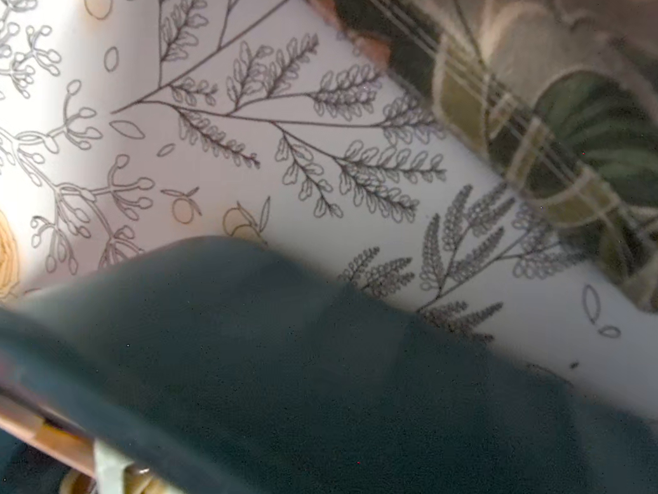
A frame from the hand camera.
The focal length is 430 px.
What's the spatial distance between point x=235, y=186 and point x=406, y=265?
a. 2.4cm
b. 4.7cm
b
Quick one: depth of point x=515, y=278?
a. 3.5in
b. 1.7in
a
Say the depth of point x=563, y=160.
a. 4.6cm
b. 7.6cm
b
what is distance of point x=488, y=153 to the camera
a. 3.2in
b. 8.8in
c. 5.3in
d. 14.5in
a
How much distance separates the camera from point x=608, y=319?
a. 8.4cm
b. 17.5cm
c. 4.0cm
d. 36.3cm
a
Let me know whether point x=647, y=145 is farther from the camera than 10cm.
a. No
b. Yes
a
